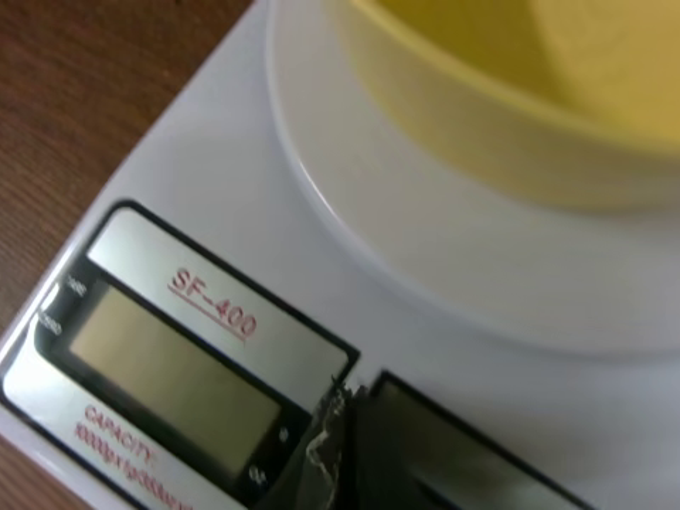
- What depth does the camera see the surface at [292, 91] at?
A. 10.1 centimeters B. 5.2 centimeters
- A
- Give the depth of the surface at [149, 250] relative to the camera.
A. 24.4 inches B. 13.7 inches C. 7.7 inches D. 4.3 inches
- D
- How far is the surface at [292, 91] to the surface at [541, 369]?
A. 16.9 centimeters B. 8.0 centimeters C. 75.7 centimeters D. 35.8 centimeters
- B
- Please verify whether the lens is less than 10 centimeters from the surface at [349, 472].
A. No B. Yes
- B
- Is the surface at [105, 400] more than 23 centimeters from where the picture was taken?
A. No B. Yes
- A
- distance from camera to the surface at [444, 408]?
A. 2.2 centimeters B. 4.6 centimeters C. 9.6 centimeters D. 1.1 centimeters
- C
